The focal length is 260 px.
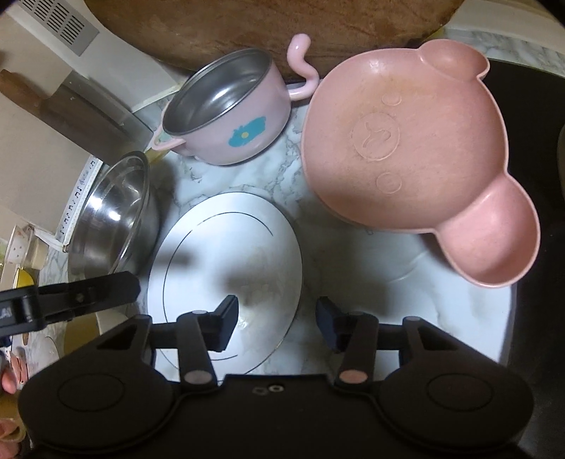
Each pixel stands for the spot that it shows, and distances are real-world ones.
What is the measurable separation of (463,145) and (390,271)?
0.394 ft

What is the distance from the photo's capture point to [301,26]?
0.645ft

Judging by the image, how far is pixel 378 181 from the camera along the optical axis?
0.188 meters

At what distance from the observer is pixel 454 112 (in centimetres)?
17.1

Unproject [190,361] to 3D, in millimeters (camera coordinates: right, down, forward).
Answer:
(-23, 33, 62)

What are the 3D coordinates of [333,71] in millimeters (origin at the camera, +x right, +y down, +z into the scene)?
(55, -164, 214)

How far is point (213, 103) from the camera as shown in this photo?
26.5 cm

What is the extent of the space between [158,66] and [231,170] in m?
0.196

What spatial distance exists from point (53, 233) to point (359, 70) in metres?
0.461

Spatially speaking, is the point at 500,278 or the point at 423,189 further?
the point at 423,189

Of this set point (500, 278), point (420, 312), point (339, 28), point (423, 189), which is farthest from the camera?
point (339, 28)

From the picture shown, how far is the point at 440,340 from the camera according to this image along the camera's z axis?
0.071m

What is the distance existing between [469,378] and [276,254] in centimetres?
16.9

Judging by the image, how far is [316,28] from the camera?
0.196 m

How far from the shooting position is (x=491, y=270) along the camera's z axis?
117mm

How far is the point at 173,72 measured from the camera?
291mm

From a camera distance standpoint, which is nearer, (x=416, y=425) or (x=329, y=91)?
(x=416, y=425)

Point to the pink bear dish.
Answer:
[399,155]
